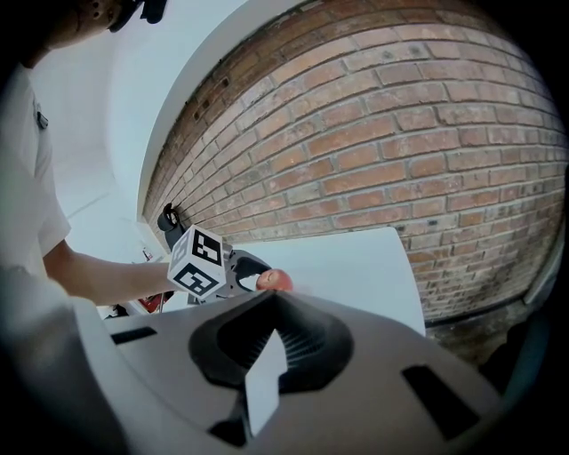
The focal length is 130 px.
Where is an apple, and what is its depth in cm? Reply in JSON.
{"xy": [277, 281], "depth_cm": 25.3}
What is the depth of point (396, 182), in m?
0.277
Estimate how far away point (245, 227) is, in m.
0.599
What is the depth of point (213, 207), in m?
0.628
